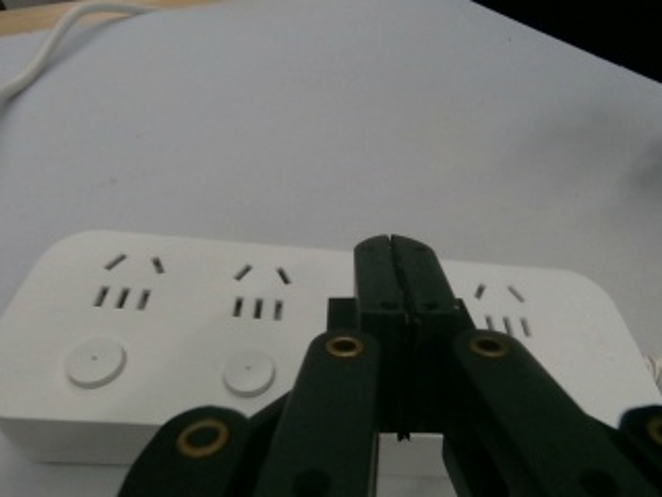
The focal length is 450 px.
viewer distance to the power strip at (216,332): 14 cm
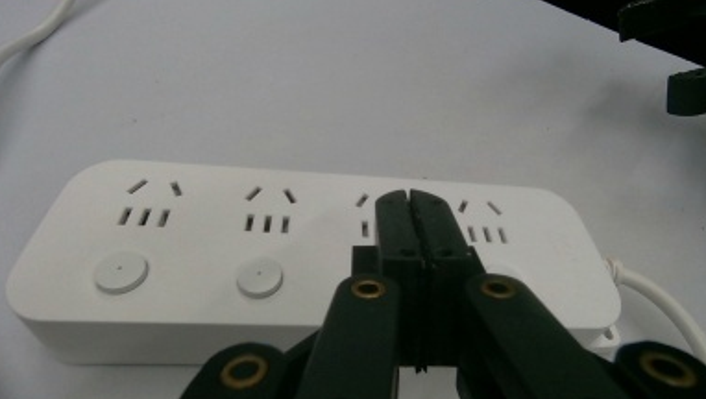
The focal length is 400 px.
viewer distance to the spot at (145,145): 21 cm
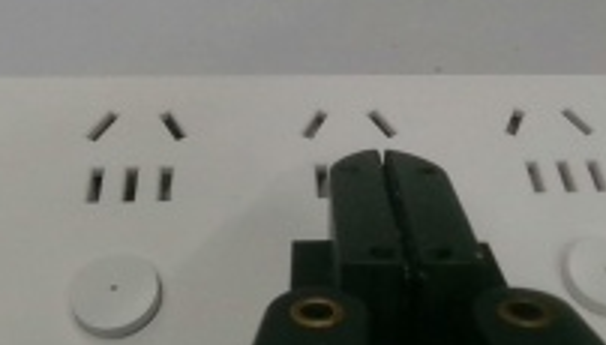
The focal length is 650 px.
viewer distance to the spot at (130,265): 11 cm
